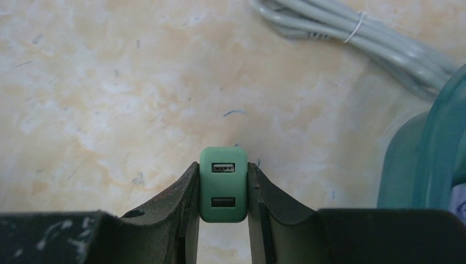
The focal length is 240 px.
**Question:** Depth to the green plug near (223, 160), please. [centimeters] A rough figure will do.
**Answer:** 13 cm

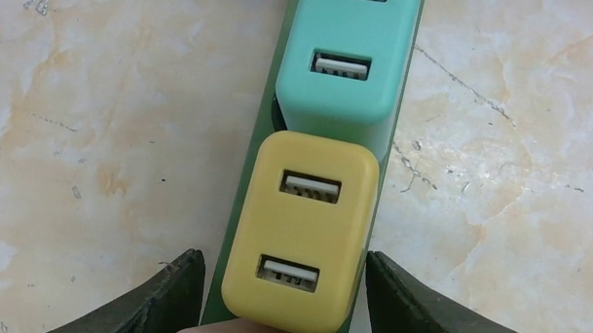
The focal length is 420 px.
**Question:** Depth to the yellow plug near (297, 251), please. [centimeters] A rough figure will do.
**Answer:** 8 cm

